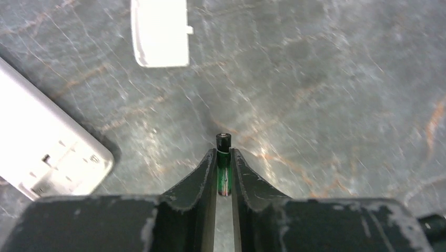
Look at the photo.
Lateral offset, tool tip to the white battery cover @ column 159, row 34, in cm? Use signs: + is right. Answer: -4.3
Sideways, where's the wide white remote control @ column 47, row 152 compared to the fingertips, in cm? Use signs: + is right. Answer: -11.3
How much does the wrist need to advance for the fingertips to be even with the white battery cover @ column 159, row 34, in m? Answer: 0.068
